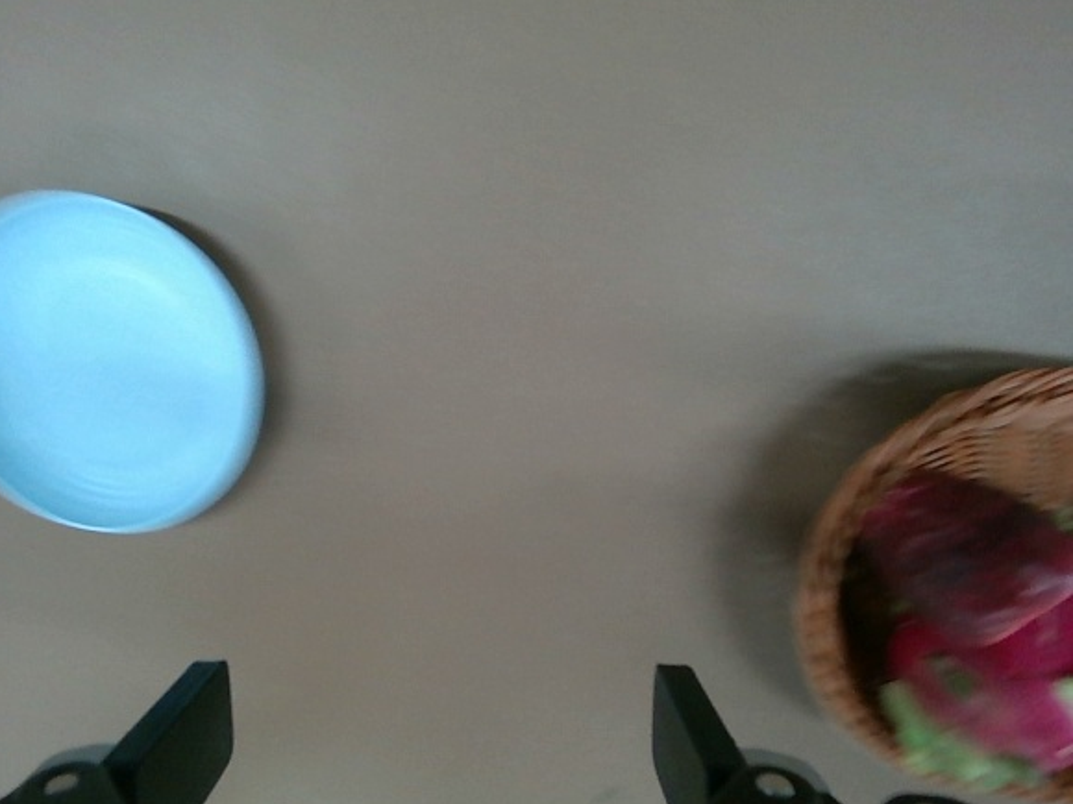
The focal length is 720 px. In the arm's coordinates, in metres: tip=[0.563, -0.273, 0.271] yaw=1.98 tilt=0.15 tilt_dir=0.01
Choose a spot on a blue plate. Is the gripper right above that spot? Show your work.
Blue plate: pixel (87, 353)
Going straight down, the gripper lands at: (495, 437)
Offset right in the image ~ -0.245 m
Offset up in the image ~ 0.053 m
Image right, in the arm's axes = (cos(yaw), sin(yaw)) = (cos(1.98), sin(1.98)) = (-0.398, 0.917)
Image up, in the arm's axes = (-sin(yaw), cos(yaw)) = (-0.917, -0.398)
Move = offset right * image right + offset up * image up = -0.245 * (-0.398, 0.917) + 0.053 * (-0.917, -0.398) = (0.049, -0.246) m
New position = tip + move = (0.563, -0.273) + (0.049, -0.246) = (0.612, -0.519) m
Length of the move = sqrt(0.049**2 + (-0.246)**2) = 0.251 m
Lined up (within 0.02 m)? 0.251 >= 0.02, so no
